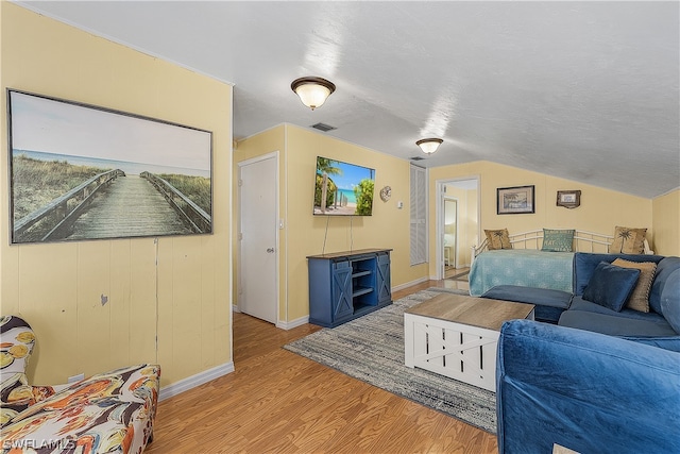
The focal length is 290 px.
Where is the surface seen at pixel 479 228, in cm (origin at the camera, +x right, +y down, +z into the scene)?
(284, 2, 594)

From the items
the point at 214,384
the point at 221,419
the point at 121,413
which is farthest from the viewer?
the point at 214,384

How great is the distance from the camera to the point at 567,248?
4.86 meters

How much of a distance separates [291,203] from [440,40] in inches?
99.8

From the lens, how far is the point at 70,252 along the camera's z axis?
5.80 ft

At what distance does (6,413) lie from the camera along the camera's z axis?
130cm

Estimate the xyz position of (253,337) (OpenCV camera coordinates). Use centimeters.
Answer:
(-98, 125, 332)

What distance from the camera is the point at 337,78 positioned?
2355 millimetres

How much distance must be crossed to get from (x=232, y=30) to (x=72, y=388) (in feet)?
7.09

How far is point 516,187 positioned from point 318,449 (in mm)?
5549

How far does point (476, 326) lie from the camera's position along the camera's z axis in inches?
87.9

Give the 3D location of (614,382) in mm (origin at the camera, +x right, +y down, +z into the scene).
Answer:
(808, 456, 860)

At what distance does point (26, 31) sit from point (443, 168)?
6.16m

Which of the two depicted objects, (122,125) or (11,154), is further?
(122,125)

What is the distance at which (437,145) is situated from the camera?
4.02m

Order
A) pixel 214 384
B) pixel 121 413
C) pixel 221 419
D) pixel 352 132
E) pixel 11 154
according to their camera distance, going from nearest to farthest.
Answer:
pixel 121 413 < pixel 11 154 < pixel 221 419 < pixel 214 384 < pixel 352 132

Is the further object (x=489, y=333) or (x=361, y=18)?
(x=489, y=333)

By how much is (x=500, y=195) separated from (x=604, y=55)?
4835mm

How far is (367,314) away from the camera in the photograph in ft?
13.2

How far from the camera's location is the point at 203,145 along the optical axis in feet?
7.77

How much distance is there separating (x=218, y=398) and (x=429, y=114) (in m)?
3.05

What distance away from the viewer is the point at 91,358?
185 centimetres
